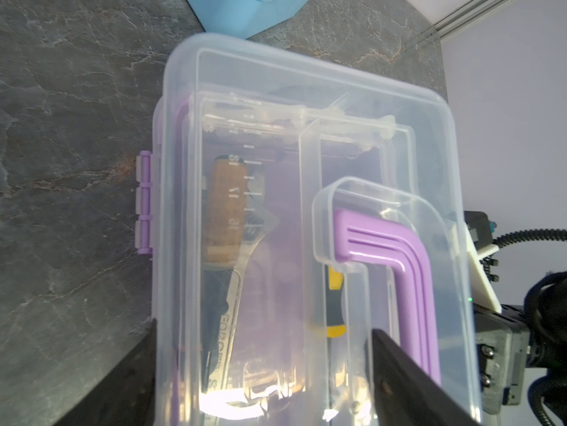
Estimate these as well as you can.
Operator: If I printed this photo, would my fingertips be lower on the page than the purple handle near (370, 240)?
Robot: yep
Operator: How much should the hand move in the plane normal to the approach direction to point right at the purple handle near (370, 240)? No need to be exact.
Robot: right: 5cm; up: 3cm
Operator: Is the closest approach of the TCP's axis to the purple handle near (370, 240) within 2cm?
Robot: nope
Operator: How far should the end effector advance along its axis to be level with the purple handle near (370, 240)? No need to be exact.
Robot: 2cm
